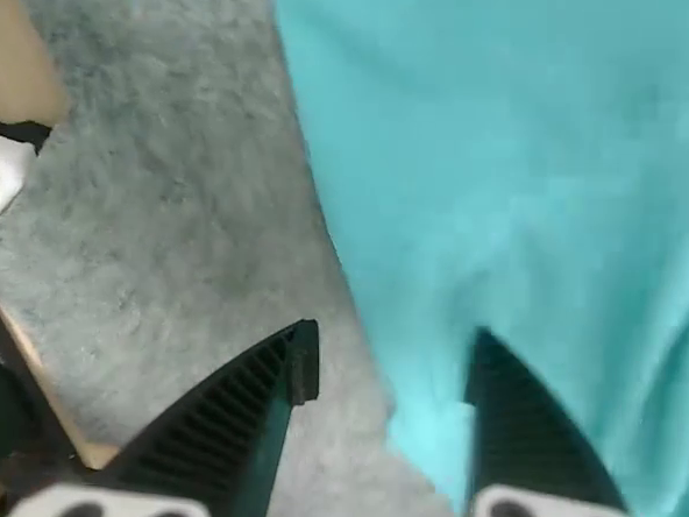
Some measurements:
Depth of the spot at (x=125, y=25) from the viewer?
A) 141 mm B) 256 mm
A

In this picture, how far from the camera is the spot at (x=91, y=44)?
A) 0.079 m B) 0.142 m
B

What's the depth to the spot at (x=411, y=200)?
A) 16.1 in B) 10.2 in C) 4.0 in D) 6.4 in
D

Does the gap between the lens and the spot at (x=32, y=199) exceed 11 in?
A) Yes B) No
B

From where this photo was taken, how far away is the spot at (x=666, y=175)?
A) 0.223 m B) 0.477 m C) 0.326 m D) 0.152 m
D

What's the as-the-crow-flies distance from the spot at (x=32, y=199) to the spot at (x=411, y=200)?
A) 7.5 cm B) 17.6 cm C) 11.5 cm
C

